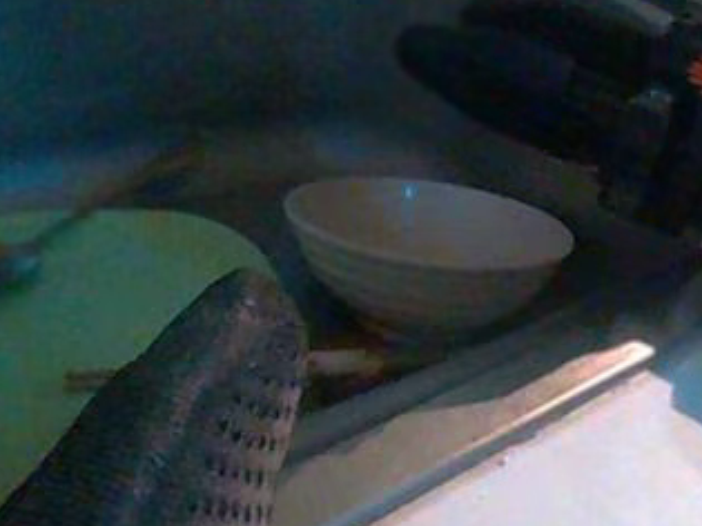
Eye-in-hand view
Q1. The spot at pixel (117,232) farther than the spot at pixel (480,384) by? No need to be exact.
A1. 28cm.

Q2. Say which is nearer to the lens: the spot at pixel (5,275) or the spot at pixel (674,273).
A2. The spot at pixel (674,273).

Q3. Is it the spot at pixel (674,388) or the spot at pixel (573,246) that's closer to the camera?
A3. The spot at pixel (674,388).

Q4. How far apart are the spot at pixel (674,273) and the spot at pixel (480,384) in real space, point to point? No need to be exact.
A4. 8cm.

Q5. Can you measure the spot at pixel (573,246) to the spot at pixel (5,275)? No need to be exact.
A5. 30cm.

